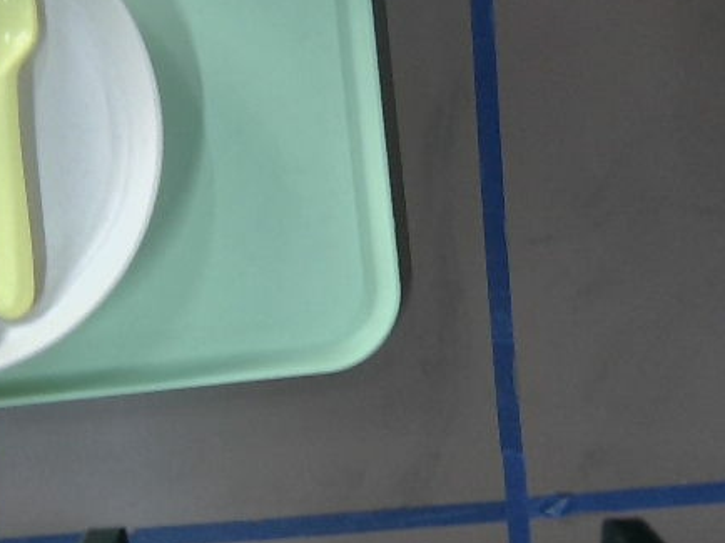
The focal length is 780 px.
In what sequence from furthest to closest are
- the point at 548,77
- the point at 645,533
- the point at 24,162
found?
the point at 548,77, the point at 24,162, the point at 645,533

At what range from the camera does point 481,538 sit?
35.7 centimetres

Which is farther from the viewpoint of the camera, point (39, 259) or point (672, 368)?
point (672, 368)

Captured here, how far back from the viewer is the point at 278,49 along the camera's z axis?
0.33m

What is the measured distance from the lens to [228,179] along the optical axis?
0.34 meters

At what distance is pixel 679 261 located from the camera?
0.35 metres

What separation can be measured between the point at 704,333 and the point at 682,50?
12.4cm

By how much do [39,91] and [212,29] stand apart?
79mm

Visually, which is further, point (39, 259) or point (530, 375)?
point (530, 375)

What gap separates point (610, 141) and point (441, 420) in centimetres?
14.3

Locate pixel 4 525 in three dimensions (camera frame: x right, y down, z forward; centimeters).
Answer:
(-16.2, 11.5, 34.1)

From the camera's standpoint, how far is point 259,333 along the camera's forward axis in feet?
1.12

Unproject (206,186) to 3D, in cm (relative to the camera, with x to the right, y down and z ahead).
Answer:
(-6.8, -3.7, 33.4)

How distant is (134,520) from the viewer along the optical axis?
1.131 ft

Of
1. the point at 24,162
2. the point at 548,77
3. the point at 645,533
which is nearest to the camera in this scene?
the point at 645,533

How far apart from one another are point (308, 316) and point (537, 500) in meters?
0.13

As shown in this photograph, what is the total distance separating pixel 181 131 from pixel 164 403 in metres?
0.12

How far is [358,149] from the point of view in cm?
33.5

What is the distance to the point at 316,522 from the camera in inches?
13.80

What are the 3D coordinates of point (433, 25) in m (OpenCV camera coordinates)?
(0.030, -0.106, 0.336)

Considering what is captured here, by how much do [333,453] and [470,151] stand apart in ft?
0.48

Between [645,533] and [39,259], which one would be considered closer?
[645,533]

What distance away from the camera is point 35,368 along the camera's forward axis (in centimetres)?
33.4
